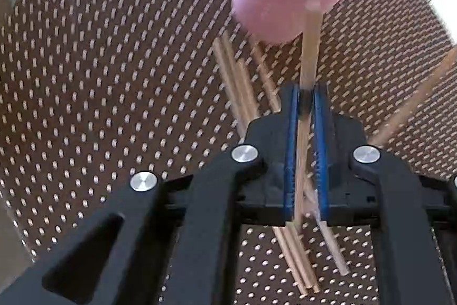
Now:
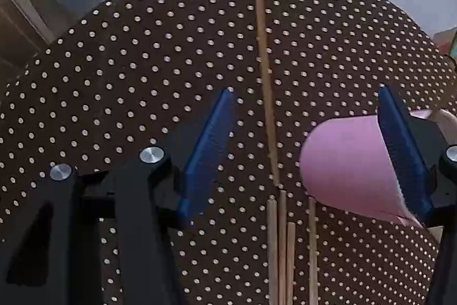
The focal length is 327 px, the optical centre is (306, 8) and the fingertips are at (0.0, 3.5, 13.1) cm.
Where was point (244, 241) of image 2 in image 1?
[202, 83]
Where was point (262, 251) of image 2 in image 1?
[220, 90]
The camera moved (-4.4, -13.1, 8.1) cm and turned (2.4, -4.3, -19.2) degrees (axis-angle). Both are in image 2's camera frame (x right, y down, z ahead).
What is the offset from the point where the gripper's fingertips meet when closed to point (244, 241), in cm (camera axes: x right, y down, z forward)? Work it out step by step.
In image 1: (202, 83)
Lens distortion: too large to triangulate
Depth by eye ~ 20.0 cm
Right of the camera ~ -4.7 cm
Down from the camera ~ 17.8 cm
From the fingertips = (right, down, depth) - fingertips = (-4.7, 17.8, 20.0) - (0.0, 3.5, 13.1) = (-4.7, 14.3, 6.9) cm
Would the fingertips close on that exact spot? no
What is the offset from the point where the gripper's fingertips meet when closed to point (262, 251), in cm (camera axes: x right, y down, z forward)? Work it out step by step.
In image 1: (220, 90)
Lens distortion: too large to triangulate
Depth by eye ~ 20.3 cm
Right of the camera ~ -3.5 cm
Down from the camera ~ 19.2 cm
From the fingertips = (right, down, depth) - fingertips = (-3.5, 19.2, 20.3) - (0.0, 3.5, 13.1) = (-3.5, 15.7, 7.2) cm
Would the fingertips close on that exact spot? no
